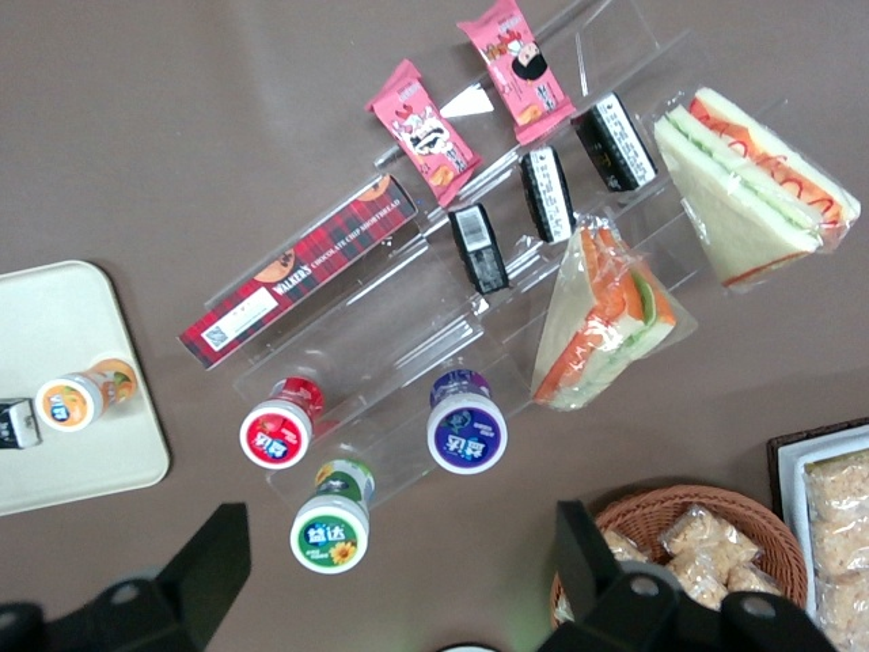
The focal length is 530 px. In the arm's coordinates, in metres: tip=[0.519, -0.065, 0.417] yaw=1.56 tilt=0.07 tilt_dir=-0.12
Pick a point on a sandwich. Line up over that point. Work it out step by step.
Sandwich: pixel (762, 207)
Going straight down, the gripper lands at: (435, 299)
Error right in the image ≈ 0.212 m
Error up in the image ≈ 0.087 m
Image right, in the arm's axes = (cos(yaw), sin(yaw)) = (cos(1.56), sin(1.56)) = (0.011, 1.000)
Image up, in the arm's axes = (-sin(yaw), cos(yaw)) = (-1.000, 0.011)
Move = error right × image right + error up × image up = 0.212 × (0.011, 1.000) + 0.087 × (-1.000, 0.011) = (-0.085, 0.213) m
Target = tip + move = (0.519, -0.065) + (-0.085, 0.213) = (0.434, 0.148) m
Length of the move = √((-0.085)² + 0.213²) = 0.229 m
Already lined up (within 0.02 m)? 0.229 ≥ 0.02, so no
